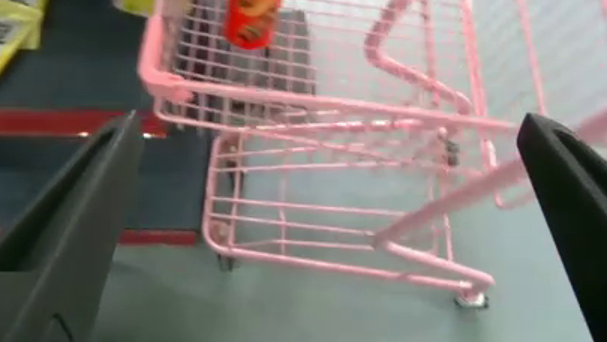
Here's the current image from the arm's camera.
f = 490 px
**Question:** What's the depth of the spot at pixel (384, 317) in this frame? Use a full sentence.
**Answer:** In this image, the depth of the spot at pixel (384, 317) is roughly 1.171 m.

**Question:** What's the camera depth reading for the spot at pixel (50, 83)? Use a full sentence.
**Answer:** From the look of it, the spot at pixel (50, 83) is 0.701 m from the camera.

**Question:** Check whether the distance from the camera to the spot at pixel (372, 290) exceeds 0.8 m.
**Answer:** Yes

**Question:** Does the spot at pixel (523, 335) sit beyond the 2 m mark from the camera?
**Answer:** No

